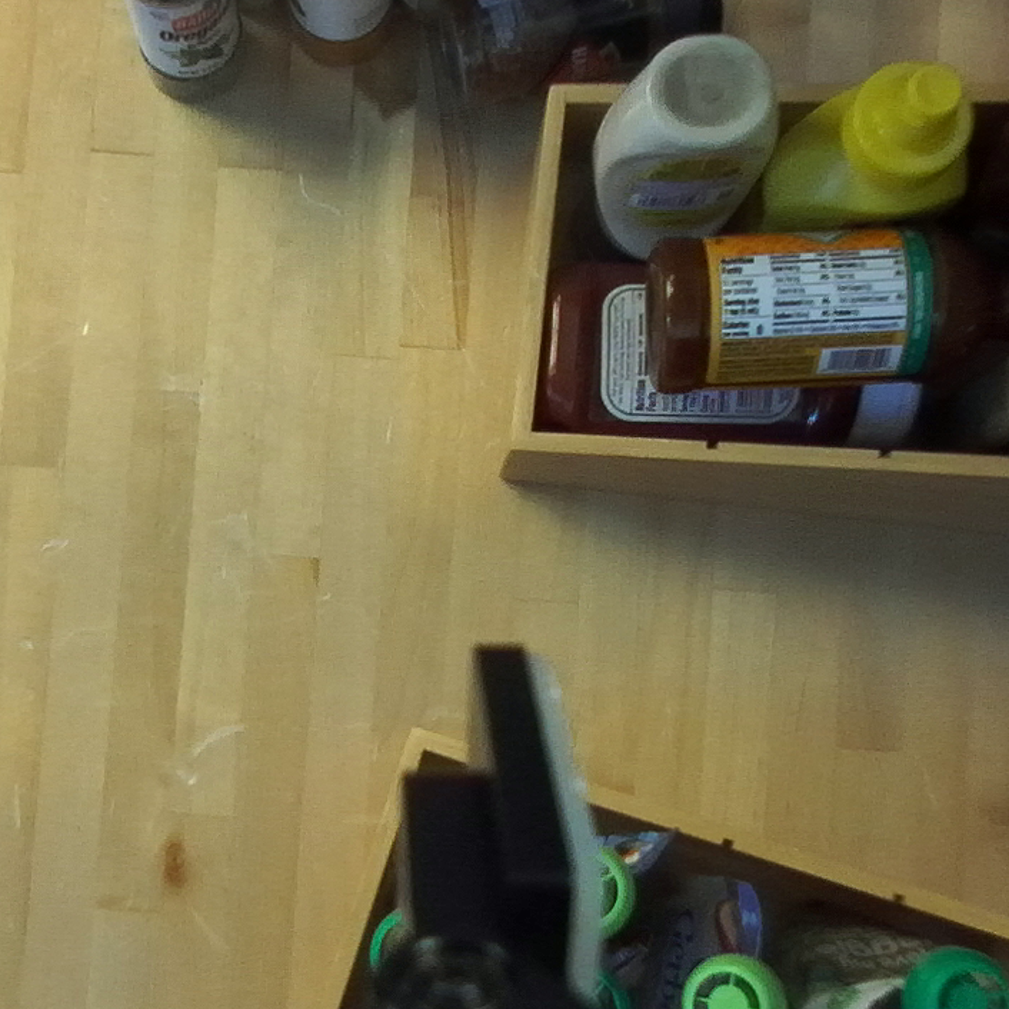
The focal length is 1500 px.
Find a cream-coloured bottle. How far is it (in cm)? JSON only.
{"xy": [683, 145], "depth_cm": 50.4}
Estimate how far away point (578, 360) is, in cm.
58.4
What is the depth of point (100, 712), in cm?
64.0
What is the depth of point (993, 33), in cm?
65.4
